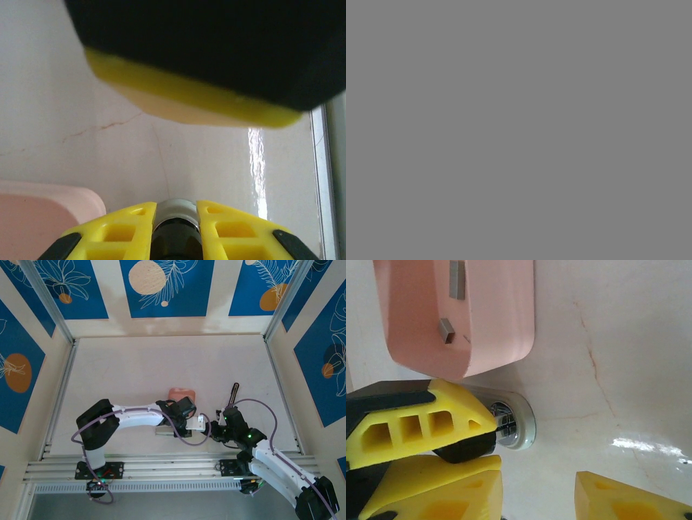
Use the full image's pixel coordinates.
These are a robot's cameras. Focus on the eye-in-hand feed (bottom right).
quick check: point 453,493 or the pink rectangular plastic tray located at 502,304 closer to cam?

Point 453,493, by the look of it.

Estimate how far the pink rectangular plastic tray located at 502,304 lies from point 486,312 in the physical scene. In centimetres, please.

Around 1.0 cm.

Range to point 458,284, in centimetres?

I'd estimate 18.6 cm.

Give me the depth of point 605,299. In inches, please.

Looks like 4.3 in.

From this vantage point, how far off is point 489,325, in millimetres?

Roughly 119 mm.

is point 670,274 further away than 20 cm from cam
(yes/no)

no

